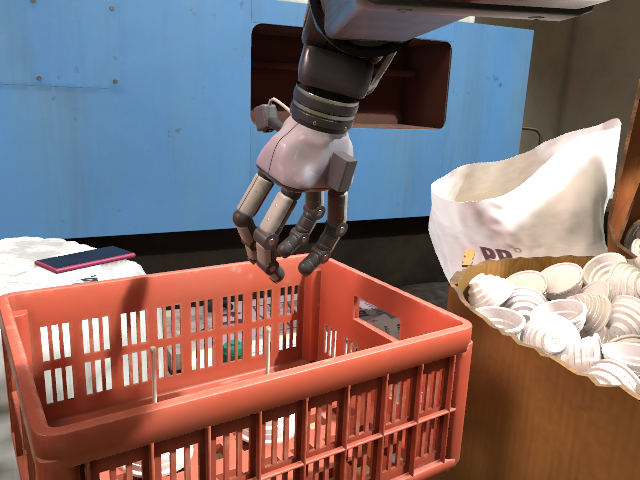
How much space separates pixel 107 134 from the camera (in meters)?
1.606

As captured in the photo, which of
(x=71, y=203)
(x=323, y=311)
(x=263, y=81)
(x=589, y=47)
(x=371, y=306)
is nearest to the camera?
(x=323, y=311)

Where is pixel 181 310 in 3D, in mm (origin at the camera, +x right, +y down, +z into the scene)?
(-171, 87, 704)

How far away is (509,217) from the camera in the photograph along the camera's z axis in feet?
4.099

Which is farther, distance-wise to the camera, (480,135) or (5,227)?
(480,135)

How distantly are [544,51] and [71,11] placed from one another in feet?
10.407

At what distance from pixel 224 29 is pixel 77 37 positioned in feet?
1.332

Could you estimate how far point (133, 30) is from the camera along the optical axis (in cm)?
157.1

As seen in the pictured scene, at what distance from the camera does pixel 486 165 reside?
148.5 centimetres

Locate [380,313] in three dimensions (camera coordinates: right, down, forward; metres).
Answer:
(0.196, 0.238, 1.843)

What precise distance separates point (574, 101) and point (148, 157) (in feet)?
10.471

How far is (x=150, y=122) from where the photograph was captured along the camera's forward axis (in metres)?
1.647

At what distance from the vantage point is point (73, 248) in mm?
1136

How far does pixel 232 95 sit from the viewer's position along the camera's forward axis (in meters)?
1.730

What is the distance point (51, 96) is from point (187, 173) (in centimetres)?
41.9

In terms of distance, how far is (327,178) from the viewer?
518 mm

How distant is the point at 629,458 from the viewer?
522 mm

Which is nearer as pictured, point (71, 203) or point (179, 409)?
point (179, 409)

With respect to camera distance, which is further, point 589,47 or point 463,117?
point 589,47

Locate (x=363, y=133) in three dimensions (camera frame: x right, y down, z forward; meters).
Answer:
(0.149, -0.366, 1.954)

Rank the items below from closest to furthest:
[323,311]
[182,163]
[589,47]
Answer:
1. [323,311]
2. [182,163]
3. [589,47]

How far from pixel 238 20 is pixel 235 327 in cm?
121.4

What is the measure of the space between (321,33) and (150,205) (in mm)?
1374
